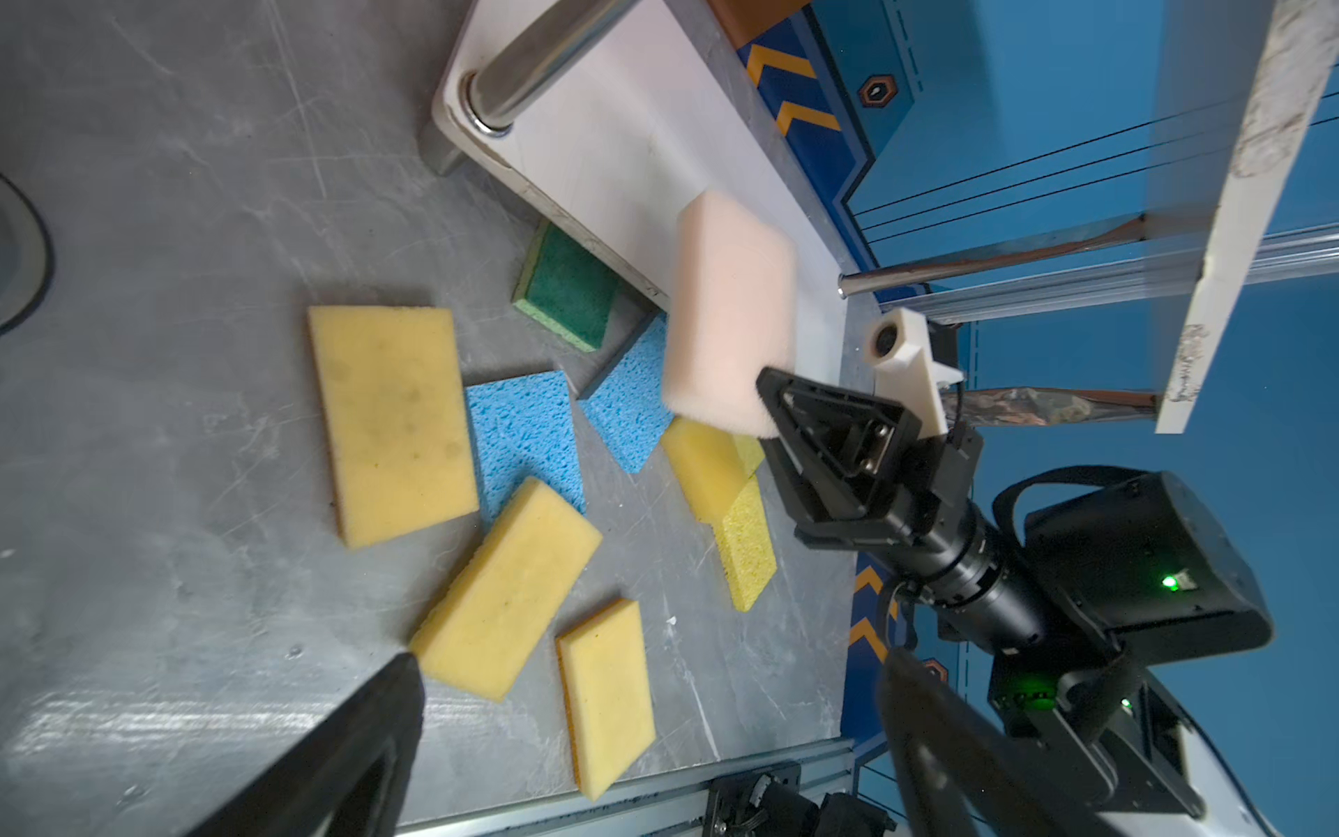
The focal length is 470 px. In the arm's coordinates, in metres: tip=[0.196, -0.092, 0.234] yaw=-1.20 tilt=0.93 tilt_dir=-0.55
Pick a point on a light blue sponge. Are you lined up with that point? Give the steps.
Light blue sponge: pixel (621, 402)
Where the gripper would land, going straight down: (344, 534)
Gap right in the picture ≈ 0.192 m
Gap up in the picture ≈ 0.069 m
Picture right, in the arm's axes = (cos(yaw), sin(yaw)) = (cos(-1.20), sin(-1.20)) = (0.362, -0.932)
Picture up, in the arm's axes = (-sin(yaw), cos(yaw)) = (0.932, 0.362)
Move = gap right × picture right + gap up × picture up = 0.192 × (0.362, -0.932) + 0.069 × (0.932, 0.362) = (0.134, -0.154) m
Target = tip + move = (0.196, -0.092) + (0.134, -0.154) = (0.330, -0.246) m
Distance to move = √(0.134² + (-0.154)²) = 0.204 m
Lined up (within 0.02 m)? 0.204 ≥ 0.02, so no
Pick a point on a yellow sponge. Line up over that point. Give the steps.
Yellow sponge: pixel (481, 632)
Where the gripper would land, going straight down: (344, 534)
Gap right in the picture ≈ 0.069 m
Gap up in the picture ≈ -0.063 m
Picture right, in the arm's axes = (cos(yaw), sin(yaw)) = (cos(-1.20), sin(-1.20)) = (0.362, -0.932)
Picture up, in the arm's axes = (-sin(yaw), cos(yaw)) = (0.932, 0.362)
Move = gap right × picture right + gap up × picture up = 0.069 × (0.362, -0.932) + (-0.063) × (0.932, 0.362) = (-0.034, -0.087) m
Target = tip + move = (0.196, -0.092) + (-0.034, -0.087) = (0.162, -0.179) m
Distance to move = √((-0.034)² + (-0.087)²) = 0.093 m
Lined up before the move (within 0.02 m)? 0.093 ≥ 0.02, so no
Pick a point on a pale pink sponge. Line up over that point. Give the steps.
Pale pink sponge: pixel (732, 306)
Where the gripper would land, going straight down: (344, 534)
Gap right in the picture ≈ 0.132 m
Gap up in the picture ≈ 0.107 m
Picture right, in the arm's axes = (cos(yaw), sin(yaw)) = (cos(-1.20), sin(-1.20)) = (0.362, -0.932)
Picture up, in the arm's axes = (-sin(yaw), cos(yaw)) = (0.932, 0.362)
Move = gap right × picture right + gap up × picture up = 0.132 × (0.362, -0.932) + 0.107 × (0.932, 0.362) = (0.148, -0.084) m
Target = tip + move = (0.196, -0.092) + (0.148, -0.084) = (0.344, -0.176) m
Distance to move = √(0.148² + (-0.084)²) = 0.170 m
Lined up before the move (within 0.02 m)? 0.170 ≥ 0.02, so no
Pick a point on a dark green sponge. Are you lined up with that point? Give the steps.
Dark green sponge: pixel (569, 283)
Where the gripper would land, going straight down: (344, 534)
Gap right in the picture ≈ 0.135 m
Gap up in the picture ≈ 0.147 m
Picture right, in the arm's axes = (cos(yaw), sin(yaw)) = (cos(-1.20), sin(-1.20)) = (0.362, -0.932)
Picture up, in the arm's axes = (-sin(yaw), cos(yaw)) = (0.932, 0.362)
Move = gap right × picture right + gap up × picture up = 0.135 × (0.362, -0.932) + 0.147 × (0.932, 0.362) = (0.186, -0.073) m
Target = tip + move = (0.196, -0.092) + (0.186, -0.073) = (0.382, -0.165) m
Distance to move = √(0.186² + (-0.073)²) = 0.200 m
Lined up (within 0.02 m)? 0.200 ≥ 0.02, so no
